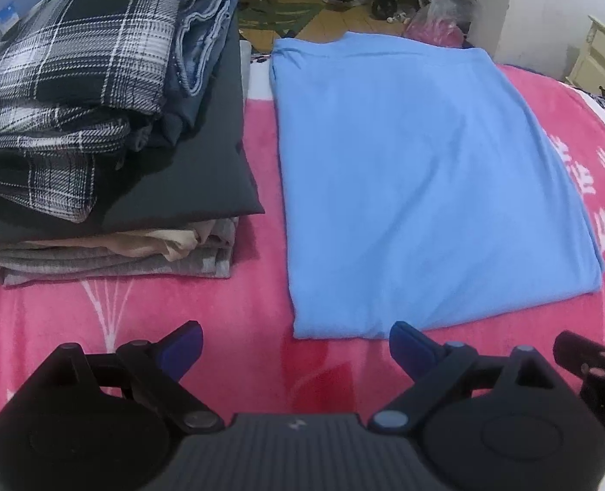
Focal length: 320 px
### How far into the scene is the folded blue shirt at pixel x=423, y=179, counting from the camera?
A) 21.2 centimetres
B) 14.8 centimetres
A) 21.2 centimetres

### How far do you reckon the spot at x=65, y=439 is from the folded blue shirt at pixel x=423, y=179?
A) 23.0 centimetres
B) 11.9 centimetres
A) 23.0 centimetres

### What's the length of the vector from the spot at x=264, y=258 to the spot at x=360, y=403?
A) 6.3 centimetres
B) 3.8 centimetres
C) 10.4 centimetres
C) 10.4 centimetres

